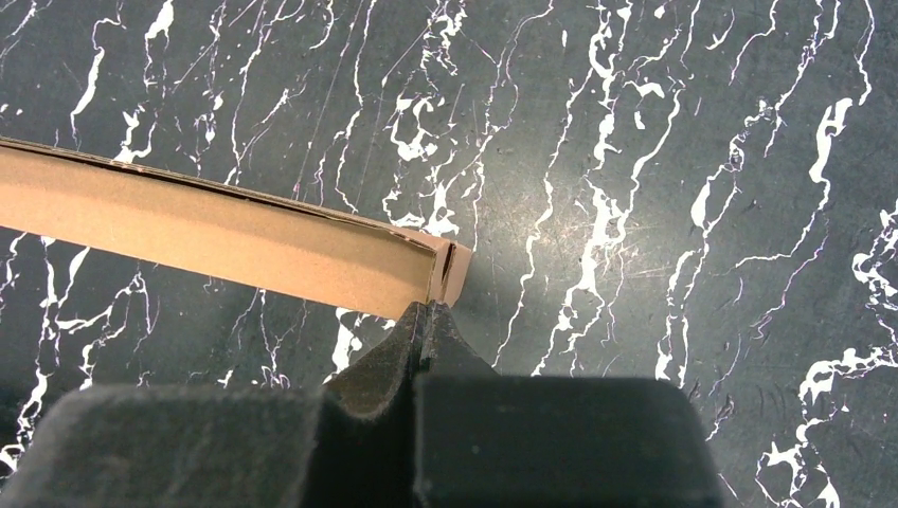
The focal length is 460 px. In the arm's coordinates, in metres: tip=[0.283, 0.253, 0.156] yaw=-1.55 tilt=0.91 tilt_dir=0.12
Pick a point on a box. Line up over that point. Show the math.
Box: at (212, 229)
Where the gripper would land: (461, 293)
Gap right in the image ~ -0.076 m
Gap up in the image ~ 0.029 m
Image right, in the arm's axes = (cos(yaw), sin(yaw)) = (cos(-1.55), sin(-1.55)) = (0.021, -1.000)
Image up, in the arm's axes = (-sin(yaw), cos(yaw)) = (1.000, 0.021)
Move = gap right * image right + gap up * image up = -0.076 * (0.021, -1.000) + 0.029 * (1.000, 0.021) = (0.027, 0.077) m
New position = tip + move = (0.283, 0.253) + (0.027, 0.077) = (0.310, 0.330) m
Length of the move = sqrt(0.027**2 + 0.077**2) = 0.082 m
Lined up before moving (within 0.02 m)? 0.082 >= 0.02, so no
